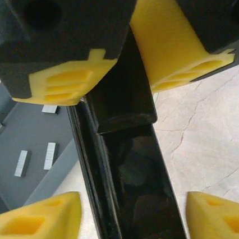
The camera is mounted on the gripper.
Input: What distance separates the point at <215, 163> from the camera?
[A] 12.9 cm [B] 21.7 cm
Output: B
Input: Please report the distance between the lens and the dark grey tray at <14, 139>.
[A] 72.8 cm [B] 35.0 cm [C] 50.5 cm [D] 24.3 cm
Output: B
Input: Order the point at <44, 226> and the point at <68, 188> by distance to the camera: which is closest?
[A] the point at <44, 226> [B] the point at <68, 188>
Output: A
